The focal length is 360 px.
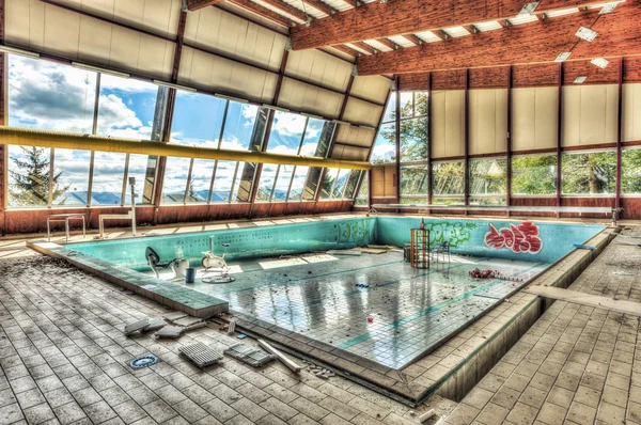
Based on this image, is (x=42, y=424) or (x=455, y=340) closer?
(x=42, y=424)

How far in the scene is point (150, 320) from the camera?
10.7 ft

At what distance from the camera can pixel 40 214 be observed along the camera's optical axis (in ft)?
27.6

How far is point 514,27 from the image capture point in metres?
8.84

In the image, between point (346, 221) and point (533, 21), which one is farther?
point (346, 221)

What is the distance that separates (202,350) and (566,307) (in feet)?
11.7

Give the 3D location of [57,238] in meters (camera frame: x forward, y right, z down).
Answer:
(8.03, -5.92, 0.59)

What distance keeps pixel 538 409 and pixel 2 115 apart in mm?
9647

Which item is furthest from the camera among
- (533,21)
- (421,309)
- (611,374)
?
(533,21)

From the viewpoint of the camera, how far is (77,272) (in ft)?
17.2

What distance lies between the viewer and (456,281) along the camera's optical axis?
25.3ft

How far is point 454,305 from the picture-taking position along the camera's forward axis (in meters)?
5.85

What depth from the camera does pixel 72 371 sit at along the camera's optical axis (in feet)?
7.87

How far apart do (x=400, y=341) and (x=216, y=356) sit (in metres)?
2.41

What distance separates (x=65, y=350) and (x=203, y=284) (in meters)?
4.55

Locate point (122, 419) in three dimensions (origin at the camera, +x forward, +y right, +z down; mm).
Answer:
(1895, -1050, 1095)

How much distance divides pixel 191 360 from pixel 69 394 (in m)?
0.72

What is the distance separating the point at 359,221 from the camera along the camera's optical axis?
13406mm

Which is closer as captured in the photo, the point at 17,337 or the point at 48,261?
the point at 17,337

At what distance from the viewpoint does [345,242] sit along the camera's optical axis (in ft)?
42.1

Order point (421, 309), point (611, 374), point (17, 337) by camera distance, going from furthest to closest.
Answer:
point (421, 309)
point (17, 337)
point (611, 374)

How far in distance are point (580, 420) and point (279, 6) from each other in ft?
31.3

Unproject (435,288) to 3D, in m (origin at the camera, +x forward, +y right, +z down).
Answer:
(7.03, 2.26, 1.50)
